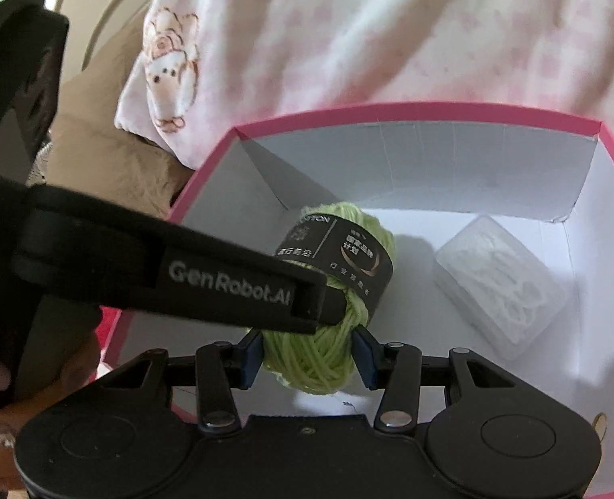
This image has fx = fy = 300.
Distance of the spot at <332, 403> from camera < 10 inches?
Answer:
yep
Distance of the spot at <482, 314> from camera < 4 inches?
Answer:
nope
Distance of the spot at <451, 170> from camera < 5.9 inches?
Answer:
nope
